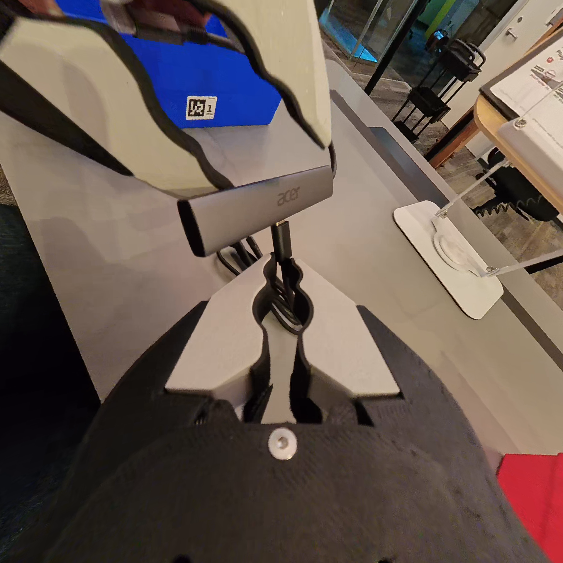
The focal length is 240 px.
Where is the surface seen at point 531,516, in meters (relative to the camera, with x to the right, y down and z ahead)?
(0.217, 0.204, 0.205)

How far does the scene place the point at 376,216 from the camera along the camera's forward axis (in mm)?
402

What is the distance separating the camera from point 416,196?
0.492 metres

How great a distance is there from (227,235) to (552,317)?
0.696m

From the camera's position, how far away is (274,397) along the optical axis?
0.211 m

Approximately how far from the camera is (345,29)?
322.4 centimetres

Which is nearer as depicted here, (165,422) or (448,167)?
(165,422)

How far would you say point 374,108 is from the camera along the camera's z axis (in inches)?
24.78

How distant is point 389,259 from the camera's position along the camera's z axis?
1.190 ft

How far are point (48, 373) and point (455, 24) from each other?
5.922m

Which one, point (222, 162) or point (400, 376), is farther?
point (222, 162)

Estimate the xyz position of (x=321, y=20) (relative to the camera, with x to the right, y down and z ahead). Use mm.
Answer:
(527, -3432, 3112)

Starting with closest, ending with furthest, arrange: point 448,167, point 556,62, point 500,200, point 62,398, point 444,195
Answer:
point 62,398, point 556,62, point 444,195, point 500,200, point 448,167

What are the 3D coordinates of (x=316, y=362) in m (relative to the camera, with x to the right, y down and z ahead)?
(0.011, 0.025, 0.071)

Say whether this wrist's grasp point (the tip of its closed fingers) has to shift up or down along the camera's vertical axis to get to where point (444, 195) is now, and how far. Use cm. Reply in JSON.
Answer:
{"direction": "up", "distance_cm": 18.4}

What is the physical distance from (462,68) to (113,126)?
8.296ft

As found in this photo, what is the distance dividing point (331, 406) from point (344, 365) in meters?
0.012

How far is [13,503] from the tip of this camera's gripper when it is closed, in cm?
24.7

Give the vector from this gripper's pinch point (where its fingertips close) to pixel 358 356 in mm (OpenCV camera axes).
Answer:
(24, 38, -79)

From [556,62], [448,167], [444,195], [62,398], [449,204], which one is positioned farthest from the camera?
[448,167]

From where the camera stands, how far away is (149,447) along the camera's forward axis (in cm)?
4.9

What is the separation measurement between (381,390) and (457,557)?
30mm

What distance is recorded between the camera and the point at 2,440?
17.6 centimetres

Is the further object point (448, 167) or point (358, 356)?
point (448, 167)

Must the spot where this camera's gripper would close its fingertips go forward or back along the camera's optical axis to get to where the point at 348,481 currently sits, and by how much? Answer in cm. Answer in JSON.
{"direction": "back", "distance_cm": 10.8}

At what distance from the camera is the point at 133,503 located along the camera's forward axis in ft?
0.136
